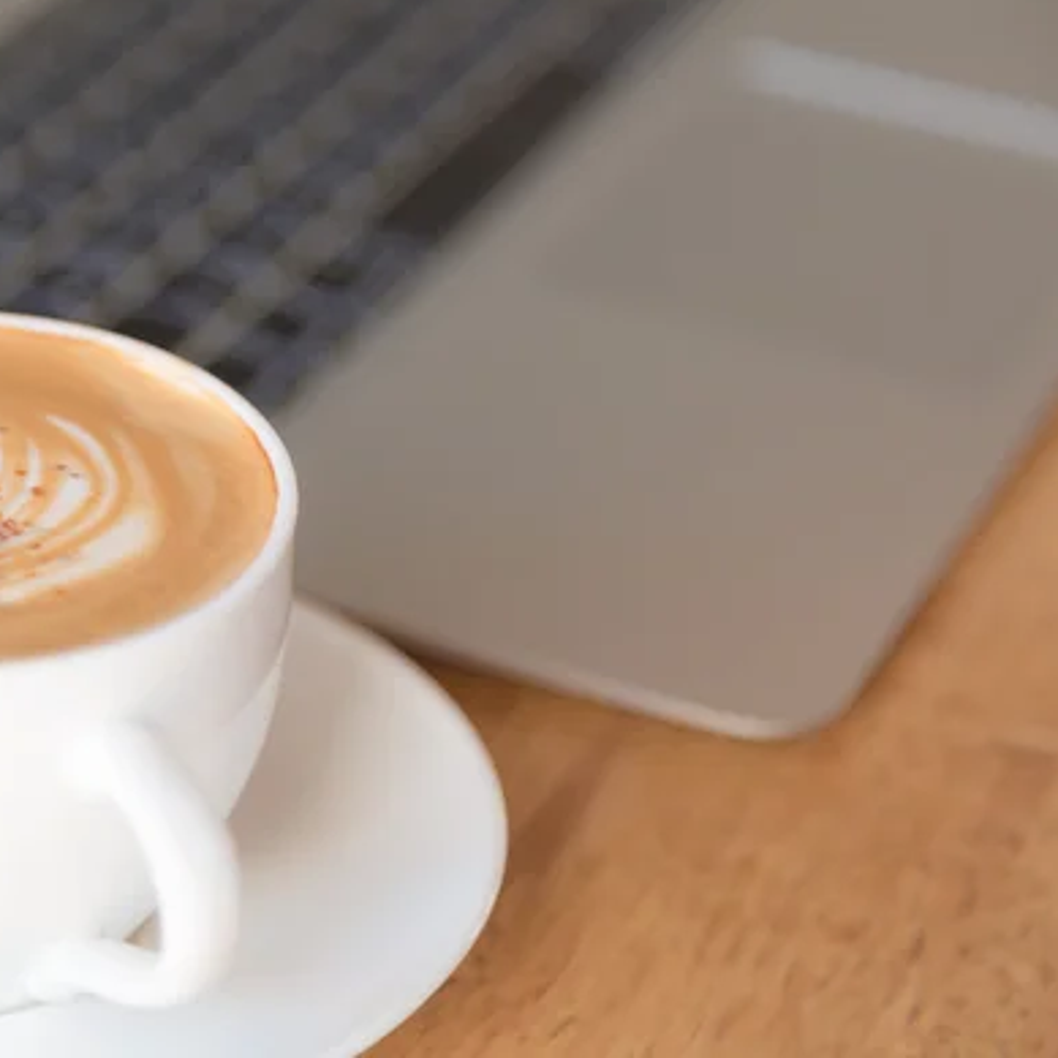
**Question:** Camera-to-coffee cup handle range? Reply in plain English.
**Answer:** The coffee cup handle sits about 41.4 centimeters away.

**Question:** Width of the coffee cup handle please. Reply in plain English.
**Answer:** I'd put it at 2.6 centimeters.

